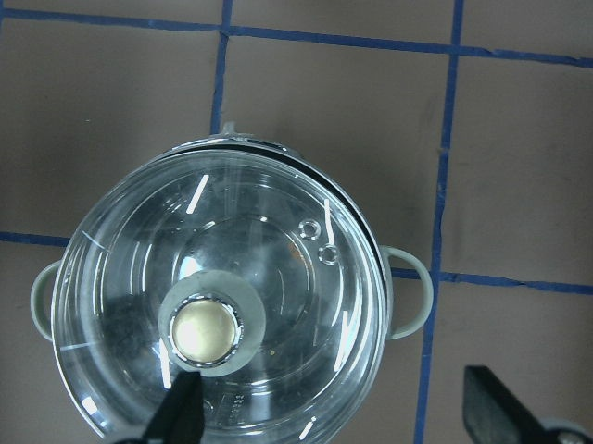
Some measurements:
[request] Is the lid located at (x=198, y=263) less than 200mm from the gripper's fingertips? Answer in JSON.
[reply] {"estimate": false}
